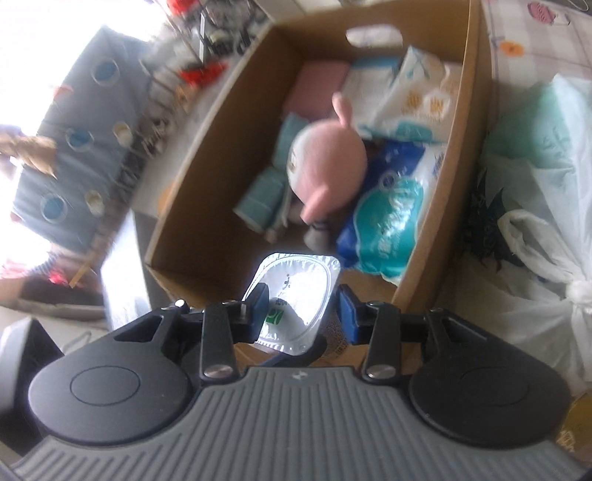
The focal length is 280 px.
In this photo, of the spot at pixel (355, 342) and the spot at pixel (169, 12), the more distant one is the spot at pixel (169, 12).
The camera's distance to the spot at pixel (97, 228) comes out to 195 cm.
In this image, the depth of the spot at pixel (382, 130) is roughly 27 cm.
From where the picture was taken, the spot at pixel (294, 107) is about 37 cm away.
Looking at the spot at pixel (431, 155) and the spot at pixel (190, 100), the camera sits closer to the spot at pixel (431, 155).
